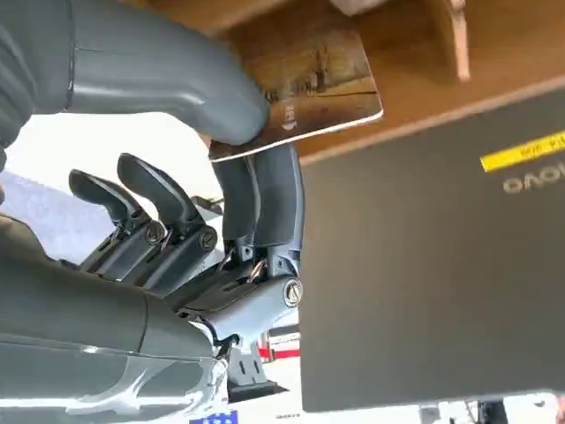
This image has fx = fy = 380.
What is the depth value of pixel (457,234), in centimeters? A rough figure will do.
25 centimeters
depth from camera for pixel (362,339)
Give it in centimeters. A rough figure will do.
24 centimeters
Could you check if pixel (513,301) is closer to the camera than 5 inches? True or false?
false
